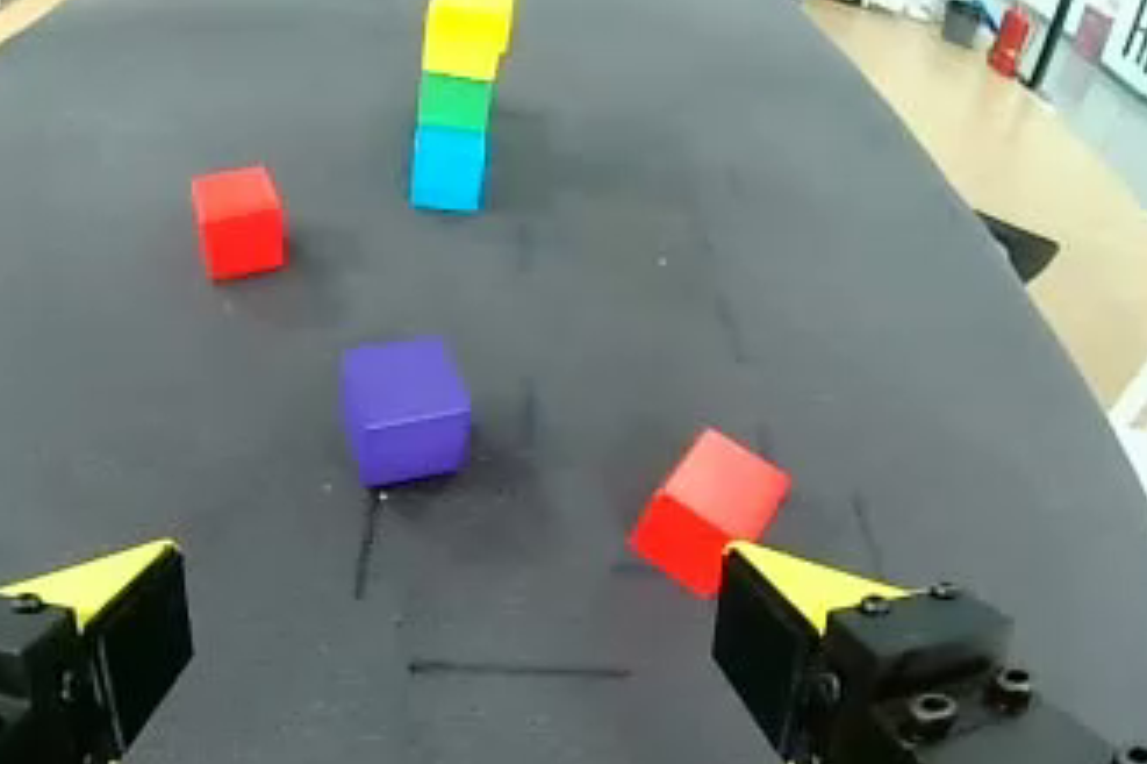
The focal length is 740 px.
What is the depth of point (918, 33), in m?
3.592
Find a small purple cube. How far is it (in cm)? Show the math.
Pixel: (406, 406)
Edges: (397, 344), (416, 479)
Span in the image = √((416 - 397)² + (479 - 344)²) = 136 px
Actual span ≈ 3.9 cm
Depth = focal length · actual span / span in the image = 740 · 3.9 / 136 = 21.2 cm
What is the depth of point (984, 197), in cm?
212.4
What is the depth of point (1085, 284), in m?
1.810
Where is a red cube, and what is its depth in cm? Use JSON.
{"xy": [723, 493], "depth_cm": 18.3}
